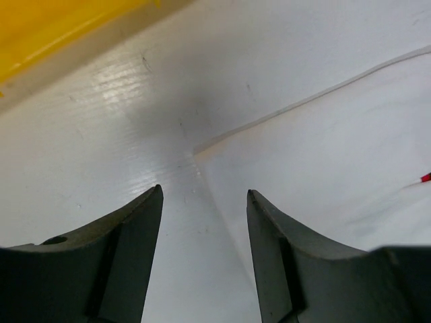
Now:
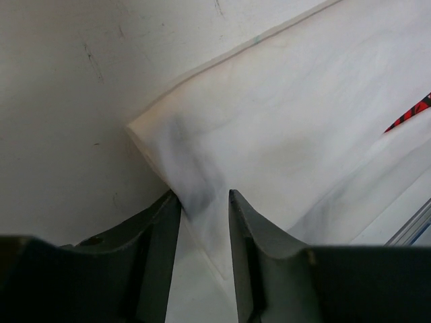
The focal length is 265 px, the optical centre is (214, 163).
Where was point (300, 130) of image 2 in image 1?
[317, 171]
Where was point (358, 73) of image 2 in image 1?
[374, 131]
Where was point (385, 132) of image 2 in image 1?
[422, 182]
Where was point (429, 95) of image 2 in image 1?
out of view
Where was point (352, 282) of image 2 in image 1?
on the gripper
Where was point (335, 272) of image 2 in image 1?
on the gripper
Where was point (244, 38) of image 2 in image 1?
[268, 112]
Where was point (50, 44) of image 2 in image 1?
[164, 120]
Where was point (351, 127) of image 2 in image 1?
[372, 173]
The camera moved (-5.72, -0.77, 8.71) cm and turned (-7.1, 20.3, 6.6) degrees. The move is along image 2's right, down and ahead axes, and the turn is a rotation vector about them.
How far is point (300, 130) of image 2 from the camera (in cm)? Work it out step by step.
Same point in image 1: (317, 171)
Lens distortion: small
Corrected for the turn = (317, 171) rotated by (7.1, -20.3, -6.6) degrees = (217, 132)
Disparity in x = 217 − 300 = -83 px
Pixels from centre = 217 − 214 = 3 px
Depth = (focal length × move right − pixels from centre × move ahead) / disparity = (265 × (-5.72) − 3 × 8.71) / (-83) = (-1515.8 − 26.13) / (-83) = -1541.93 / (-83) = 18.6 cm
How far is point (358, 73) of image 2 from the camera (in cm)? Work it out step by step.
Same point in image 1: (374, 131)
Lens distortion: small
Corrected for the turn = (374, 131) rotated by (7.1, -20.3, -6.6) degrees = (261, 92)
Disparity in x = 261 − 358 = -97 px
Pixels from centre = 261 − 214 = 47 px
Depth = (focal length × move right − pixels from centre × move ahead) / disparity = (265 × (-5.72) − 47 × 8.71) / (-97) = (-1515.8 − 409.37) / (-97) = -1925.17 / (-97) = 19.8 cm
